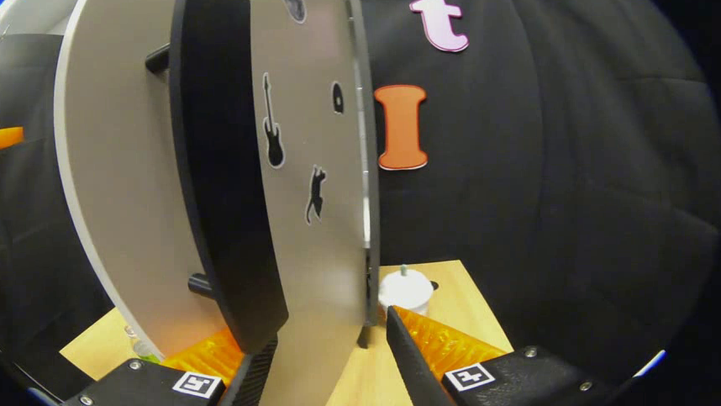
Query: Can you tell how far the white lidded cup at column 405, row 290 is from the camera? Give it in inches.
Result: Maybe 24.8 inches.
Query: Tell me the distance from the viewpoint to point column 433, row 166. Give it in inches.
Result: It's roughly 36.5 inches from the lens.
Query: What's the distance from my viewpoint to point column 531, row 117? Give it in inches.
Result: Depth: 33.7 inches.
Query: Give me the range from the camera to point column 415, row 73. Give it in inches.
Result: Point column 415, row 73 sits about 32.2 inches away.
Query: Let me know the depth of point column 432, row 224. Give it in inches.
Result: I'd say 39.1 inches.
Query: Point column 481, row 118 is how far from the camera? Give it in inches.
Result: I'd say 34.3 inches.
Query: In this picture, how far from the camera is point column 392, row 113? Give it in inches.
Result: It's 33.7 inches away.
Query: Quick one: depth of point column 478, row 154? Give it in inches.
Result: It's 35.8 inches away.
